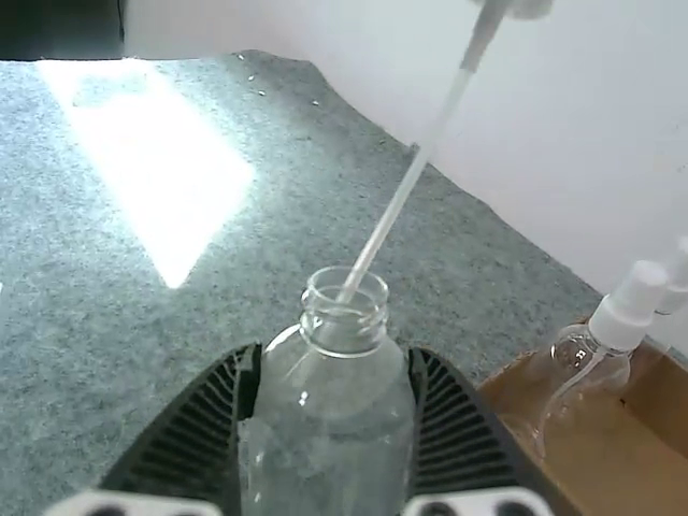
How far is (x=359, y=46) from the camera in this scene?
0.585 meters

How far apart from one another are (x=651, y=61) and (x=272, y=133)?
0.325m

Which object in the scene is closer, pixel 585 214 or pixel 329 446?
pixel 329 446

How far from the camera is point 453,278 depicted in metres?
0.377

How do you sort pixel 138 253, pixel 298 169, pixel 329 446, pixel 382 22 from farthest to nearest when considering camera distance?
1. pixel 382 22
2. pixel 298 169
3. pixel 138 253
4. pixel 329 446

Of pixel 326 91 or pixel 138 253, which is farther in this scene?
pixel 326 91

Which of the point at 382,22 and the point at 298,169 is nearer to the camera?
the point at 298,169

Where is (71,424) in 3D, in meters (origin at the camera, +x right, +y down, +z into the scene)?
(-0.137, 0.080, 0.236)

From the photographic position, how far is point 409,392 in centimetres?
11.9

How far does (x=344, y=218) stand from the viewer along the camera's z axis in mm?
396

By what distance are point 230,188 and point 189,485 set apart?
1.089ft

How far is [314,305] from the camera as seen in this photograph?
0.390 feet

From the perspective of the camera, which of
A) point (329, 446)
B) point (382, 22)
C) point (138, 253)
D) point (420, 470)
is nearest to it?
point (420, 470)

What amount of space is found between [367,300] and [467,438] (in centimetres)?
4.0

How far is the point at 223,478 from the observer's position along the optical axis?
0.276ft

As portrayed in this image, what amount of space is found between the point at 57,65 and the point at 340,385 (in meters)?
0.490

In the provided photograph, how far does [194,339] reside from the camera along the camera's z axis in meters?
0.285

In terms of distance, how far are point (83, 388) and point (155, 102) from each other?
29.8 cm

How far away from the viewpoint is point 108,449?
232 millimetres

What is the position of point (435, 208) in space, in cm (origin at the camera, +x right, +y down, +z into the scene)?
(7.4, -4.6, 44.0)

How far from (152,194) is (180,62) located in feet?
0.760

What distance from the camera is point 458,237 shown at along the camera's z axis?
16.41 inches

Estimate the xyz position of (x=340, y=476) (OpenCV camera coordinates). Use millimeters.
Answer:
(-3, 51, 115)
